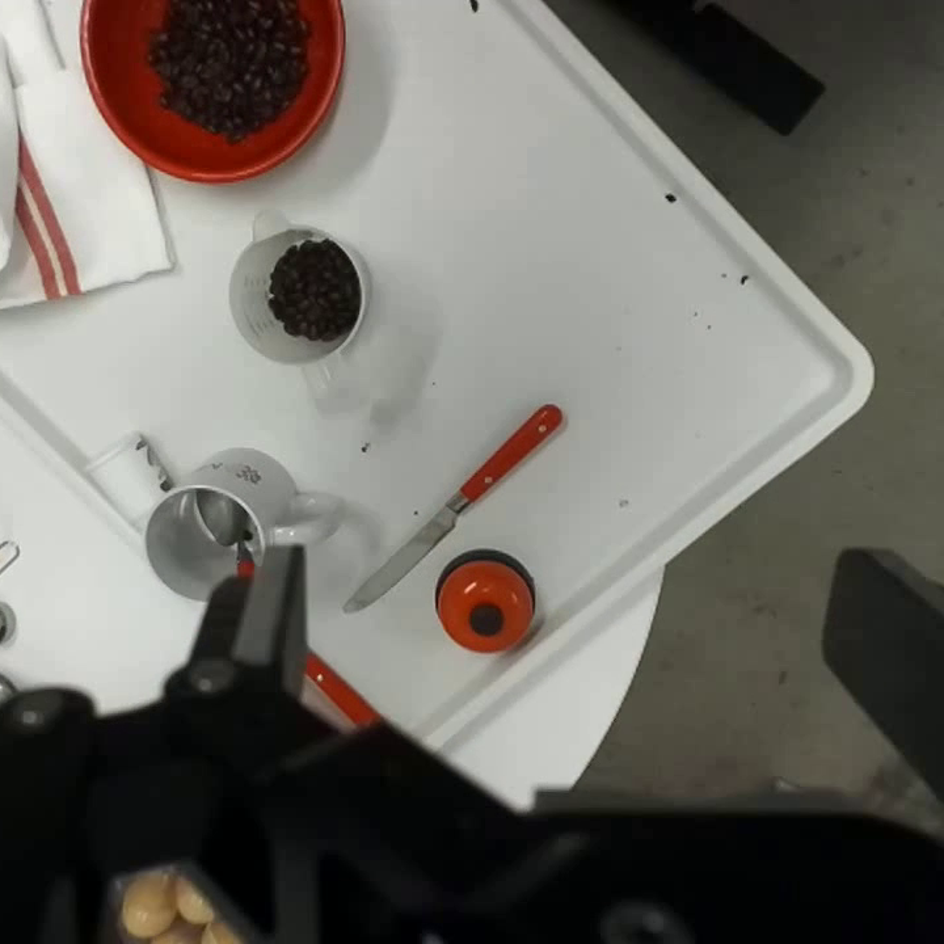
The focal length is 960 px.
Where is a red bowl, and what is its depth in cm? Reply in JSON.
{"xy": [314, 118], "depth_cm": 60.4}
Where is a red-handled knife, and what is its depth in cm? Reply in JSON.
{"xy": [504, 452], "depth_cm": 65.4}
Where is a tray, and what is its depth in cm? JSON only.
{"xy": [591, 329], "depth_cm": 64.0}
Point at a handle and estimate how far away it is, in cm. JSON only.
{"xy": [338, 688], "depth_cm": 72.3}
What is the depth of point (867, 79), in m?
1.276
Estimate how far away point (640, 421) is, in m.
0.648
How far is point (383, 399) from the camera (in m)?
0.672
